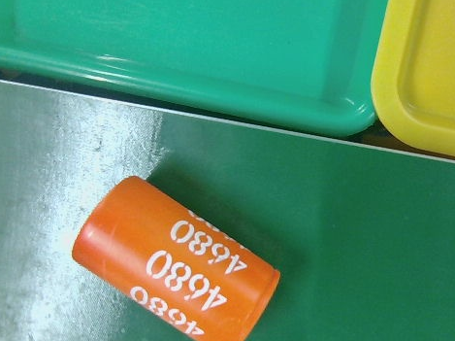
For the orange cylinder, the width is 1.7 inches.
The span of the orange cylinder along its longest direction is 3.2 inches.
